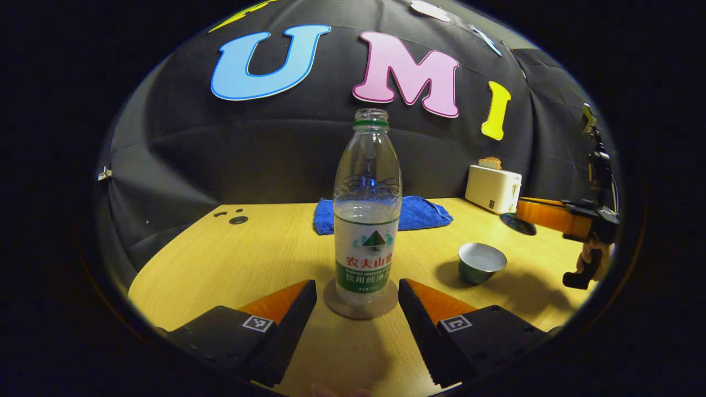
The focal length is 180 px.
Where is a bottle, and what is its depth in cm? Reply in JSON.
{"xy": [368, 175], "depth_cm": 13.1}
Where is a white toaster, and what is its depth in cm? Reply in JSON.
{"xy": [493, 185], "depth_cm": 49.4}
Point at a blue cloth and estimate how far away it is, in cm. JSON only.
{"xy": [422, 215], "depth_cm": 42.7}
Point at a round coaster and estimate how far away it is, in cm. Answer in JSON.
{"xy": [364, 312], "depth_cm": 16.6}
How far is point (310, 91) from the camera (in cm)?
34.8
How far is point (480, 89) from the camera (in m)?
0.406
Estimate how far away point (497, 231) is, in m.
0.371
